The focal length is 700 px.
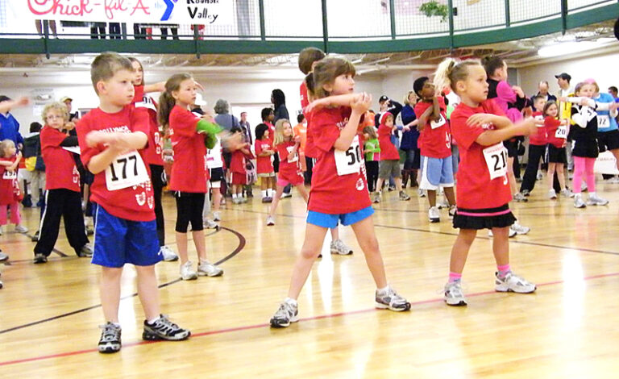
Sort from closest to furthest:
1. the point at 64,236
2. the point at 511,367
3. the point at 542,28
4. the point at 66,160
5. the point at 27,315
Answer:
the point at 511,367
the point at 27,315
the point at 66,160
the point at 64,236
the point at 542,28

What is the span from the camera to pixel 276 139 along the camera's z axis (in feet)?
33.8

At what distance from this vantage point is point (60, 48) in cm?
1434

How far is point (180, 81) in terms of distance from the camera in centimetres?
536

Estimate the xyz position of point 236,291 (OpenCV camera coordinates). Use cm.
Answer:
(-52, 72, 494)

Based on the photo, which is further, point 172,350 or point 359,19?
point 359,19

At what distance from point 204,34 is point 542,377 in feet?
46.6

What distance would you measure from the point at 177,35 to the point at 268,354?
12.2 metres

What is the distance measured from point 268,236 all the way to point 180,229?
8.39 feet

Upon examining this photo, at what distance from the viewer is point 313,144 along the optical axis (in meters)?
4.04

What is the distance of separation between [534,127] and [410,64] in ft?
51.8

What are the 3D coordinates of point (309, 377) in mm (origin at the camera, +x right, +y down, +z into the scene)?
(-2, 803, 2973)

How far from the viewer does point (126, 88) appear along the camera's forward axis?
359 cm

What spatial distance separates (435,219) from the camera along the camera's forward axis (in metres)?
8.37

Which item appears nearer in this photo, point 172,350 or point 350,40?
point 172,350

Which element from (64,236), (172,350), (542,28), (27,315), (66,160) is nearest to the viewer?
(172,350)

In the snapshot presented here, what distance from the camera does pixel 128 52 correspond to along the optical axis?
1496cm

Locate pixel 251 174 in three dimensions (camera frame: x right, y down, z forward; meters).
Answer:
(-1.22, -0.31, 14.72)

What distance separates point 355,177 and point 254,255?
290cm

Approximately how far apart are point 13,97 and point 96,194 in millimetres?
14975

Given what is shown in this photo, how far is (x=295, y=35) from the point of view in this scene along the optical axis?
56.4 ft

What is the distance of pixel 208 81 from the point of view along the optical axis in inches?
741

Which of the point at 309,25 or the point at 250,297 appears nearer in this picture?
the point at 250,297
